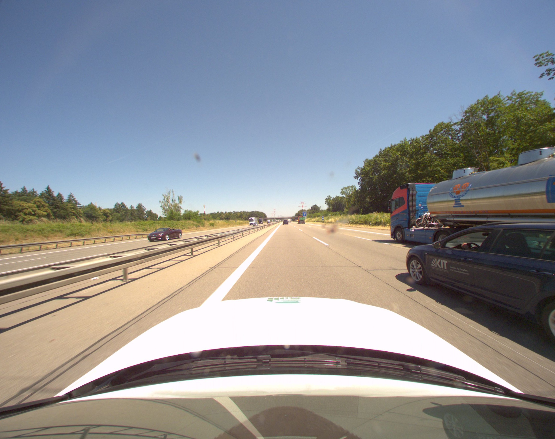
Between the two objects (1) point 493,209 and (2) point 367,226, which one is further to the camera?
(2) point 367,226

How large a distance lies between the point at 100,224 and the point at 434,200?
40.1 metres

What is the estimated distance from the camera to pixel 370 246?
445 inches

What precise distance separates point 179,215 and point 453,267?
204ft

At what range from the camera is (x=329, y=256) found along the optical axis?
28.2 feet

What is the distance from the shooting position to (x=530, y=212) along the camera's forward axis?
6465 millimetres

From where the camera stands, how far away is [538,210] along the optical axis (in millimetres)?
6260

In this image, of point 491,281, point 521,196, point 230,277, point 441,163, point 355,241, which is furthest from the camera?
point 441,163

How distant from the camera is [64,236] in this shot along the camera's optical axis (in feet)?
77.6

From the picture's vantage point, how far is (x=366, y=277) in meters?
5.37

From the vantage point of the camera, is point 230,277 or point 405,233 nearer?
point 230,277

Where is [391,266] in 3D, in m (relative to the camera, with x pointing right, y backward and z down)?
(3.48, -6.59, 1.52)

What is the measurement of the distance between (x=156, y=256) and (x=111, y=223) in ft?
127

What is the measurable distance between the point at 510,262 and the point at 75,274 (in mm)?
7173

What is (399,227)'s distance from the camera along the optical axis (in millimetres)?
13291

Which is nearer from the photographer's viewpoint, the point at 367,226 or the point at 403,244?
the point at 403,244

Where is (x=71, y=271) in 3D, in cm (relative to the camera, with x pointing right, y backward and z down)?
(-382, -378, 96)

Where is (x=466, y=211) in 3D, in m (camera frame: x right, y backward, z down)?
(7.79, -8.75, -0.28)

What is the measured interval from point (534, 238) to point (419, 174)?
45.0 meters

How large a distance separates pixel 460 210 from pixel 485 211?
1.05 metres

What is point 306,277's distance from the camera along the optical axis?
5459 millimetres

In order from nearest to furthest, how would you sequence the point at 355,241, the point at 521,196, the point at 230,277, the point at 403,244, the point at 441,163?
the point at 230,277
the point at 521,196
the point at 403,244
the point at 355,241
the point at 441,163

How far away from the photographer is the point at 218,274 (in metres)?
5.98
